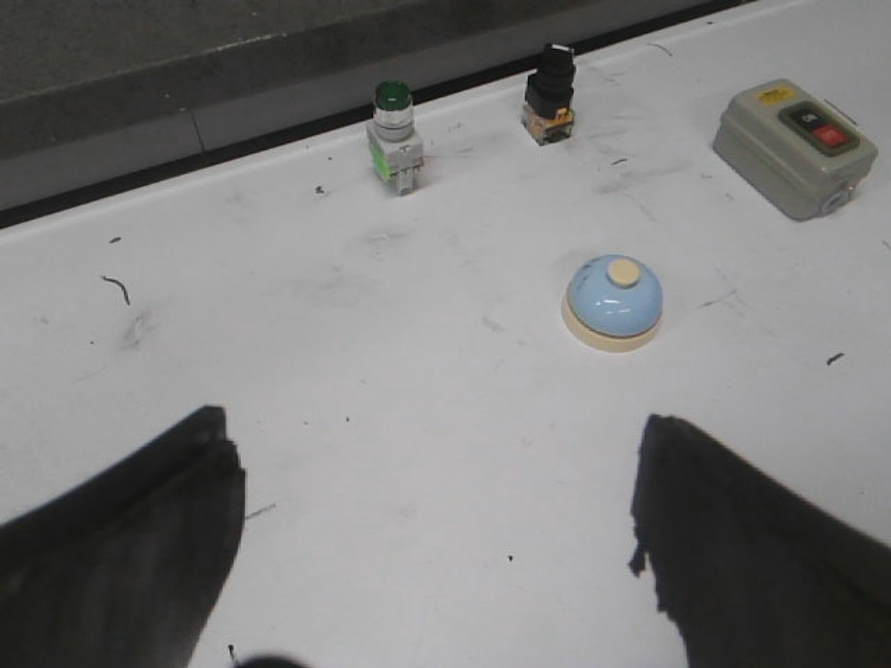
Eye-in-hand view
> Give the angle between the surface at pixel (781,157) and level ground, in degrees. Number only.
85
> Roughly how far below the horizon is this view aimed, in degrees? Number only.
56
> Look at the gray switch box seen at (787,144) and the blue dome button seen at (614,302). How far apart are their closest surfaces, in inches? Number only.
5.7
